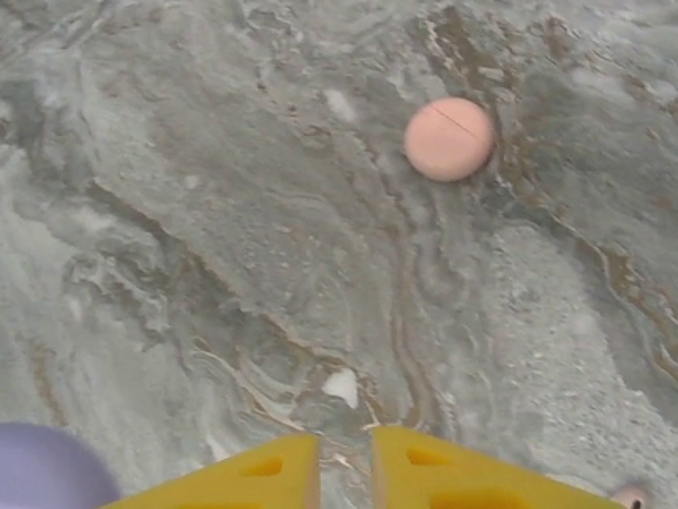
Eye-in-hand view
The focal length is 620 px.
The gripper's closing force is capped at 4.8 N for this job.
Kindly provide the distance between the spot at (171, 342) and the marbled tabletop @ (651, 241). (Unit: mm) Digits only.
277
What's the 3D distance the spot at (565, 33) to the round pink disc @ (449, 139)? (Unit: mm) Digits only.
102
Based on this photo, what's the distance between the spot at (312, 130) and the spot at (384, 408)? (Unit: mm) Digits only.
182
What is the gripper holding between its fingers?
Nothing visible
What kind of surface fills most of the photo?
It is a grey-green marbled stone surface with brown and white veins.
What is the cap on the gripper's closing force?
The closing force is capped at 4.8 N.
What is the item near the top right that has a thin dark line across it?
It is a smooth, round, pink object, like a small disc or case.
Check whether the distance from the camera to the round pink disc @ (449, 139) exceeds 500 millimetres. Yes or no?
No
